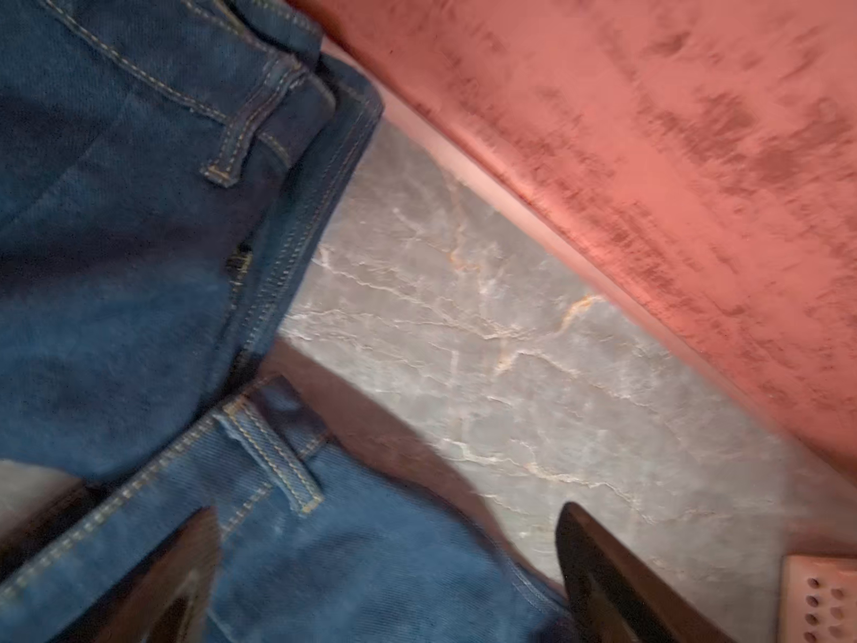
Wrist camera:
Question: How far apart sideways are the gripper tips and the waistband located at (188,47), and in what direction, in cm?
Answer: 8.0 cm left

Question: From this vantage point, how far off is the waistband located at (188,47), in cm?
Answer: 15.0 cm

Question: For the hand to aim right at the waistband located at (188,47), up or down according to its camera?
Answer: Up

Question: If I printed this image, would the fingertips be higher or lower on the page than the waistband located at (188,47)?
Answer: Lower

